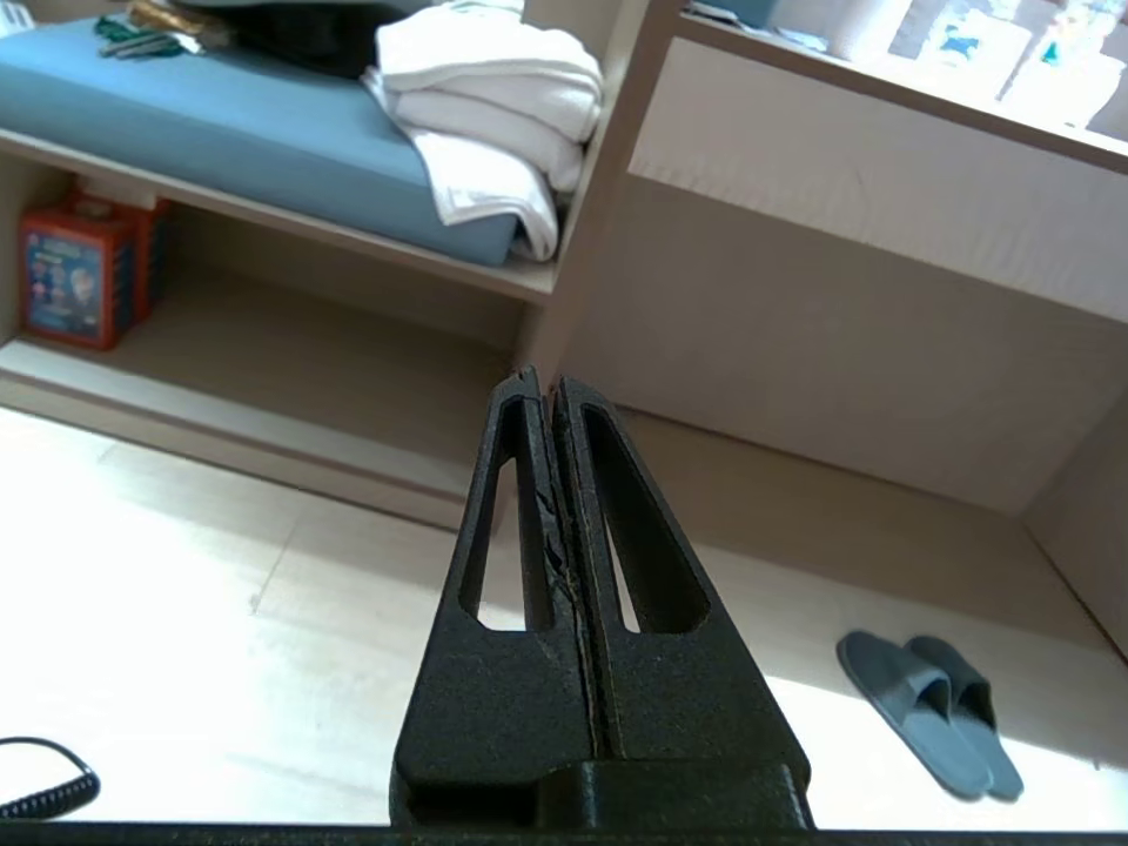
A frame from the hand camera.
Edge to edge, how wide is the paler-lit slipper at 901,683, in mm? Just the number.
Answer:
107
